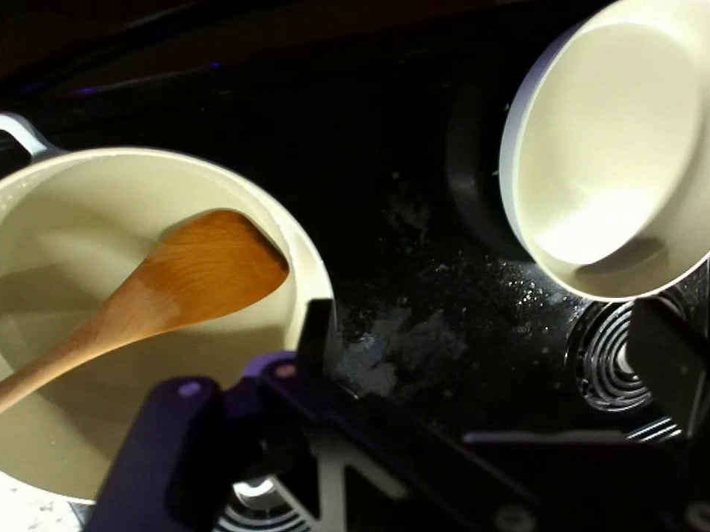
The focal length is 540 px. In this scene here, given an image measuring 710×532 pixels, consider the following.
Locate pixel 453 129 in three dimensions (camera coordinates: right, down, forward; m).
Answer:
(0.088, -0.121, 0.476)

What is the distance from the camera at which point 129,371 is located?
1.533 ft

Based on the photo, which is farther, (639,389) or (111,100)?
(639,389)

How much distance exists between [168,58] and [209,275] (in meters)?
0.185

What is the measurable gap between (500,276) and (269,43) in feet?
0.989

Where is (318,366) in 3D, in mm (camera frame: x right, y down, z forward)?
(-8, 23, 124)

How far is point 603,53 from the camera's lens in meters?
0.454

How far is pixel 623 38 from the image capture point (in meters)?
0.451

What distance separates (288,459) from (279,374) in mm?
20

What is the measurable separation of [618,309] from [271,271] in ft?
1.252

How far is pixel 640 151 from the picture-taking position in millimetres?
504

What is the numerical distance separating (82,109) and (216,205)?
0.391 feet

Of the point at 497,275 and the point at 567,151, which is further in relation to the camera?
the point at 497,275

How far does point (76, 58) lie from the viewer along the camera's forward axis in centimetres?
44.1

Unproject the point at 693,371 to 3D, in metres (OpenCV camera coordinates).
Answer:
(0.080, 0.025, 0.124)

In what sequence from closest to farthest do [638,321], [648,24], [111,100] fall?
[638,321] < [111,100] < [648,24]

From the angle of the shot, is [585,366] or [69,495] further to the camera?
[585,366]

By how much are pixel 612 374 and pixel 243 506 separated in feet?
1.383

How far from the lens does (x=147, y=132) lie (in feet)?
1.399

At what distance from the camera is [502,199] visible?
504mm

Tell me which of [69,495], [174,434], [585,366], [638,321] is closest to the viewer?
[174,434]

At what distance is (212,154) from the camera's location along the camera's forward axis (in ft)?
1.438

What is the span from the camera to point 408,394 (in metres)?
0.541
